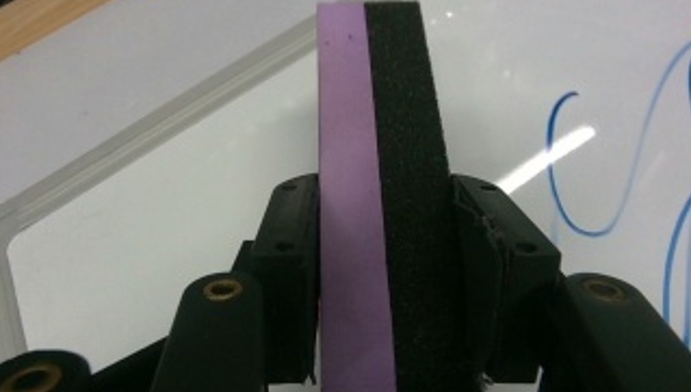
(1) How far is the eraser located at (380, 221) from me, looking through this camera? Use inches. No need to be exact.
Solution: ~4 inches
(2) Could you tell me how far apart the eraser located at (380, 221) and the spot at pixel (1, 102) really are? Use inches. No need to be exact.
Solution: ~9 inches
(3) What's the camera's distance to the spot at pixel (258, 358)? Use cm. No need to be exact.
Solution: ~6 centimeters
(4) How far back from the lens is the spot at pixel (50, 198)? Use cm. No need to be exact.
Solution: ~18 centimeters
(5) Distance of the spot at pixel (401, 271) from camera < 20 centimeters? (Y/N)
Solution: Y
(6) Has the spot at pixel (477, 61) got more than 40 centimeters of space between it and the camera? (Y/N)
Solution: N
